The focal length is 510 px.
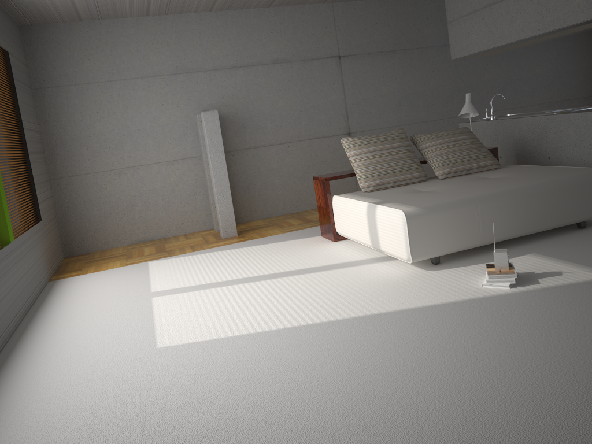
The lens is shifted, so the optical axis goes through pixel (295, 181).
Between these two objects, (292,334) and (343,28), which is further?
(343,28)

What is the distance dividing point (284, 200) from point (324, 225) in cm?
217

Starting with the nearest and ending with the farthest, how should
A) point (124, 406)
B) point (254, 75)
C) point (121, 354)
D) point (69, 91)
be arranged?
point (124, 406), point (121, 354), point (69, 91), point (254, 75)

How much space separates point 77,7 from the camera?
630 cm

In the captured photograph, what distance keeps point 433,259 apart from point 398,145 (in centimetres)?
171

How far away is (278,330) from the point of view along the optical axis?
3.36 metres

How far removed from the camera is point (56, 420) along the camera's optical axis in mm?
2605

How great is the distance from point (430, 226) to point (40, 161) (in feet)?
16.2

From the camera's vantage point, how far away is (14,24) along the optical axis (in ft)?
20.8

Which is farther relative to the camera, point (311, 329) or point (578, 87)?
point (578, 87)

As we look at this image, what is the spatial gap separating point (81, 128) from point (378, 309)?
5221 millimetres

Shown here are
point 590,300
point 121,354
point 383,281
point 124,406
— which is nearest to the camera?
point 124,406

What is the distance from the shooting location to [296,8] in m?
7.81

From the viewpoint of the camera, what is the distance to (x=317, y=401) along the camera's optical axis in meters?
2.43

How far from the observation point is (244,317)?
3.70 metres

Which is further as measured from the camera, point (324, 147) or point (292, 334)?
point (324, 147)

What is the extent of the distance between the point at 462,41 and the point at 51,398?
6665mm

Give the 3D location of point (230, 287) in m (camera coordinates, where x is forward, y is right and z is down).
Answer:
(4.48, -0.58, 0.93)

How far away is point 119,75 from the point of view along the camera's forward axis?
23.3 ft

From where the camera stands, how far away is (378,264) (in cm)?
452

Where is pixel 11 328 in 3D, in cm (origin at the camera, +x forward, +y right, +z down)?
(405, -226, 116)

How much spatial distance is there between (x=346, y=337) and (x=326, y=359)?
0.29 metres

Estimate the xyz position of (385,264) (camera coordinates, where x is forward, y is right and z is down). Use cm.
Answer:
(449, 79, 73)
